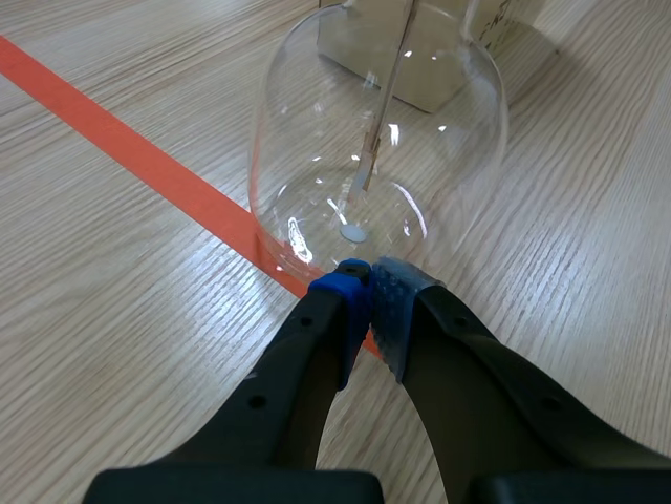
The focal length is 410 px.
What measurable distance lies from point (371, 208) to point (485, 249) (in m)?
0.060

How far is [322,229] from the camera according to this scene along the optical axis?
195 mm

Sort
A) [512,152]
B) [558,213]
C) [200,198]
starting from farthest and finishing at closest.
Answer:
[512,152] → [558,213] → [200,198]

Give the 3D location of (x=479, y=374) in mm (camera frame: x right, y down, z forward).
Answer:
(26, 21, 76)

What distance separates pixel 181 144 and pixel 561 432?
0.690 ft

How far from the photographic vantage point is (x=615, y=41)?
13.73 inches

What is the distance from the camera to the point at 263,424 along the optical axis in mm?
63

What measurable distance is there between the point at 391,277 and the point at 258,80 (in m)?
0.191

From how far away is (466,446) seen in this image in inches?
3.26

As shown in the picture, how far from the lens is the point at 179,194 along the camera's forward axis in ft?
0.645

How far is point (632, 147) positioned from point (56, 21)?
37.8 cm

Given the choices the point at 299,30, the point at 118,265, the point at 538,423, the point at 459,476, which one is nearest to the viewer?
the point at 538,423

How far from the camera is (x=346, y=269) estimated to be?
121mm

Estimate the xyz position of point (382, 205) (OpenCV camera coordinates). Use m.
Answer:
(0.022, -0.028, 0.209)

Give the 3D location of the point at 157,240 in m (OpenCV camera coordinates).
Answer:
(-0.080, -0.009, 0.181)

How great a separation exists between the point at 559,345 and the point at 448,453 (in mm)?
115

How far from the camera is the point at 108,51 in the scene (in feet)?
0.810

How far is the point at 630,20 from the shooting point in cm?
37.5

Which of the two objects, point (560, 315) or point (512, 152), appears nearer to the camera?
point (560, 315)

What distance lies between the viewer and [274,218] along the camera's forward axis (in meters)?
0.194

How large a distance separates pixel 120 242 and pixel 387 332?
0.420ft

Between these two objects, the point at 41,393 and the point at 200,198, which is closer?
the point at 41,393

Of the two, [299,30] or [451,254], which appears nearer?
[451,254]
